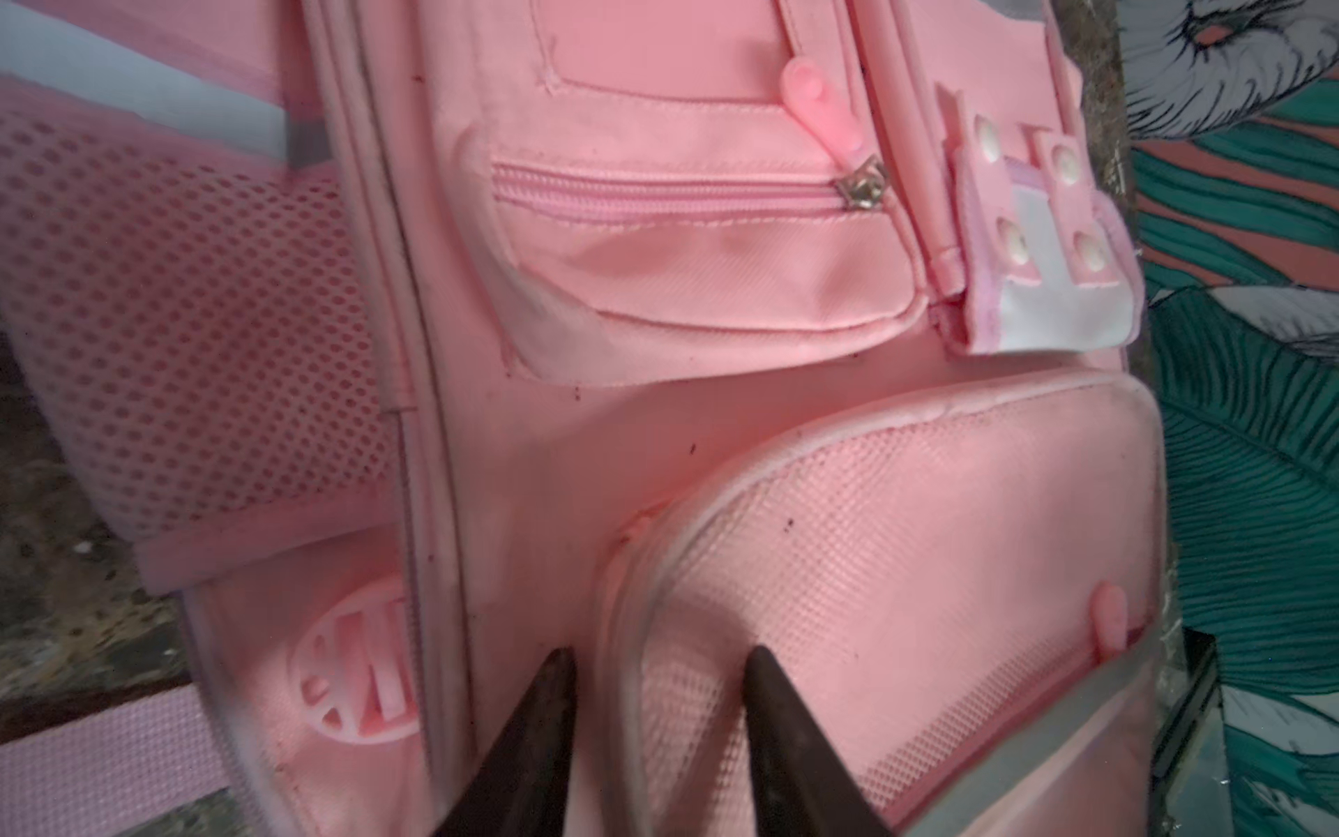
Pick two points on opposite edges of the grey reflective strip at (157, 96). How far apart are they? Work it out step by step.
Real size ~ 1.3 cm
Opposite edges: (148, 121), (169, 66)
Apparent size = sqrt((169 - 148)**2 + (121 - 66)**2) = 59 px
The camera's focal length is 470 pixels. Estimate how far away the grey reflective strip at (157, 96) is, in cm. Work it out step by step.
Depth = focal length * real size / apparent size = 470 * 1.3 / 59 = 10.4 cm
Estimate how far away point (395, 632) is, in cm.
12.8
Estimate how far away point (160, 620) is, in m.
0.12
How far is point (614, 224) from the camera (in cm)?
9.4
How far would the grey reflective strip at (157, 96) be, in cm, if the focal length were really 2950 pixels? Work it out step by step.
Depth = focal length * real size / apparent size = 2950 * 1.3 / 59 = 65.0 cm
